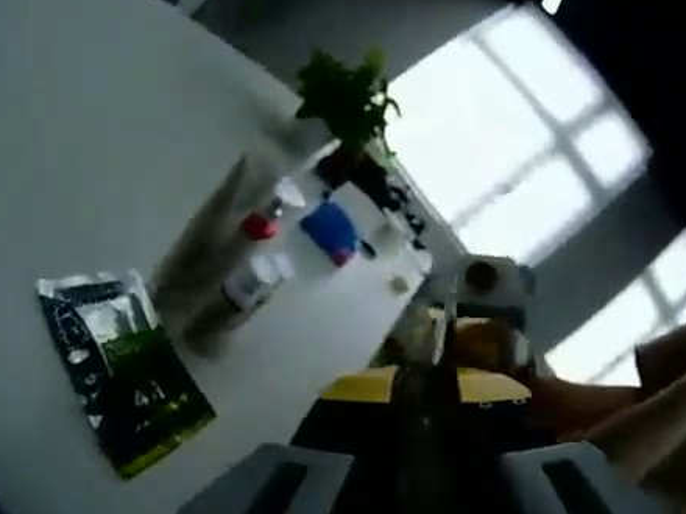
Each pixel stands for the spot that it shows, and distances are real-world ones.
<question>How far is point (381, 257) from point (370, 11)?</question>
<answer>7.4 ft</answer>
<question>How far is point (304, 136) from point (473, 237)?</question>
<answer>5.2 ft</answer>
<question>How far is point (459, 97) from point (613, 254)?</question>
<answer>5.4 ft</answer>
